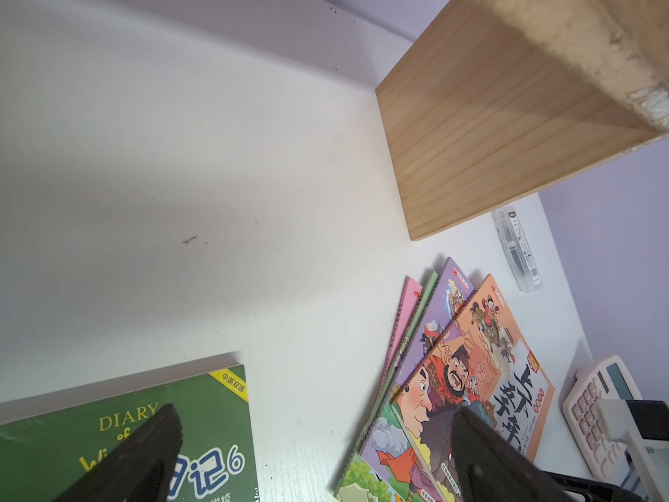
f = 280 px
what is distance of point [132, 385] to the camera
Use centimetres. Return JSON. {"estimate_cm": 16.9}
what is distance of point [394, 249] to the camera
Use centimetres. Return JSON. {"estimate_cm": 33.1}
what is distance of point [224, 279] to the camera
Use centimetres. Return JSON. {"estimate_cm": 21.8}
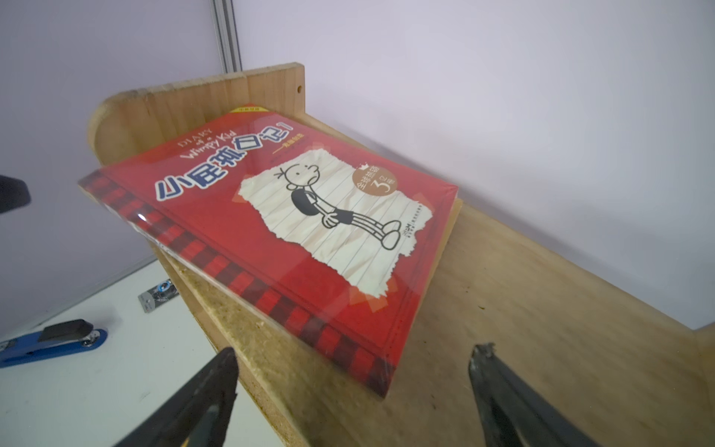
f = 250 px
what is distance of point [628, 294] to the camera
Use centimetres. Return JSON. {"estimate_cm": 17.6}
what is distance of point [225, 307] to the camera
Use centimetres. Return JSON. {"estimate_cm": 13.7}
what is distance of point [643, 262] to the camera
Use centimetres. Return JSON. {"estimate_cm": 29.5}
